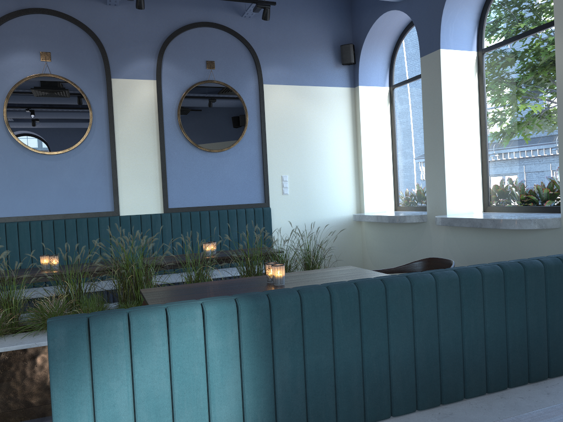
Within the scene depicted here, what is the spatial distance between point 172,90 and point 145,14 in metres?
0.90

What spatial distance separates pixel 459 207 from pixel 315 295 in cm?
382

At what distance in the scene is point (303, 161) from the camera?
627cm

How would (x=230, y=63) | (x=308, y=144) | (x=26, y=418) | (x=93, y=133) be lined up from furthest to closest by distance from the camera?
(x=308, y=144)
(x=230, y=63)
(x=93, y=133)
(x=26, y=418)

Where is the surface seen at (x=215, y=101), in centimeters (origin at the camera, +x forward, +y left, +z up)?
(583, 79, 131)

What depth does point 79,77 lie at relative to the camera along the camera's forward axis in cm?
530

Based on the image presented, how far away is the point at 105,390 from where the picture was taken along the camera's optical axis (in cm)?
140

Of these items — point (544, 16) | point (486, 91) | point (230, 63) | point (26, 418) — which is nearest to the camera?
point (26, 418)

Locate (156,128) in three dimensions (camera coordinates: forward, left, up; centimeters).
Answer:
(560, 143, 94)

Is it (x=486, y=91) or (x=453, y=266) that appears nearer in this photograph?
(x=453, y=266)

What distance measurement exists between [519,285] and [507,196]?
320 cm

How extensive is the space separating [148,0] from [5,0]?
145 cm

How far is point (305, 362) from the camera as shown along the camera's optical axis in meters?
1.63

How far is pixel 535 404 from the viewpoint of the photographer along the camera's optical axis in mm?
1810

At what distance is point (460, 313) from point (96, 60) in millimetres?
4880

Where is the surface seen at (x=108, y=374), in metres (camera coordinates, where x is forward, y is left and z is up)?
(1.40, 0.50, -0.47)

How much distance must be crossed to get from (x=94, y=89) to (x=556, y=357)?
16.4 feet

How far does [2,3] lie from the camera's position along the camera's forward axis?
5028 mm

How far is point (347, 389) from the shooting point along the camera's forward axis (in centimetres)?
168

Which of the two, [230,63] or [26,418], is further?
[230,63]

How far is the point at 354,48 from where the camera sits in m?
6.42

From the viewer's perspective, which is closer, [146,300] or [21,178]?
[146,300]

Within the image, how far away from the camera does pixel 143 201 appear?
5.55 metres
